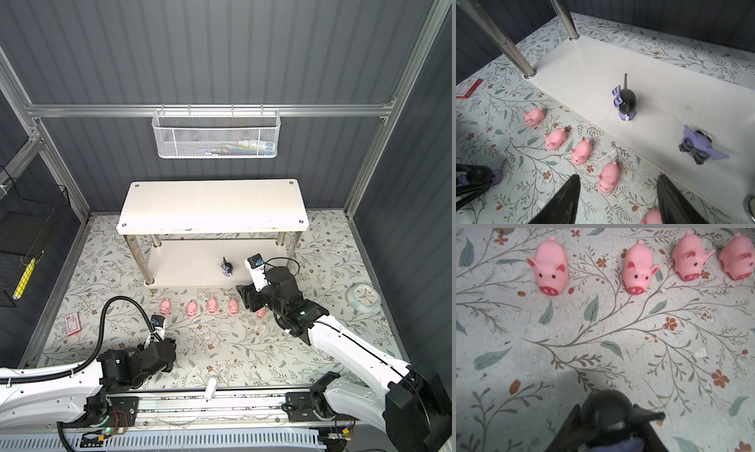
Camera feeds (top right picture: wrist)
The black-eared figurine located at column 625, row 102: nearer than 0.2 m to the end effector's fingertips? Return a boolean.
true

